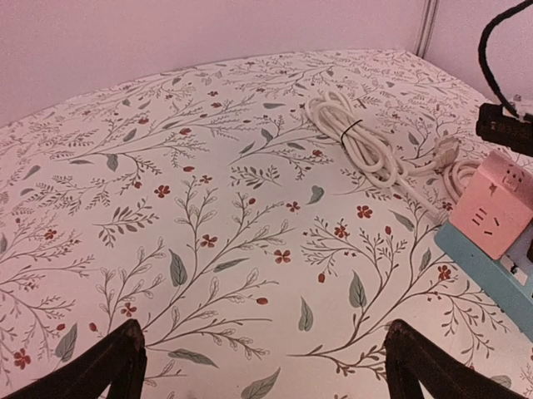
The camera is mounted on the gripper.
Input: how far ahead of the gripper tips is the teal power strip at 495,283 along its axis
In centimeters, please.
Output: about 7.3cm
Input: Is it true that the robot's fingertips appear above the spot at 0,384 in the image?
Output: yes
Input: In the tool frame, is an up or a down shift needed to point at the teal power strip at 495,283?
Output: down
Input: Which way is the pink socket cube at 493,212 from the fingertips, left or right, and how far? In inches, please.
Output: right 6.9in
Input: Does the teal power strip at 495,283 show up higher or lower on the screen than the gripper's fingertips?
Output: higher
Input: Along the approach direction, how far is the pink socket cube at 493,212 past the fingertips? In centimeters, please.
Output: about 8.6cm
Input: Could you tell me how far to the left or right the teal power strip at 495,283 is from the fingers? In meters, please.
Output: right 0.200m
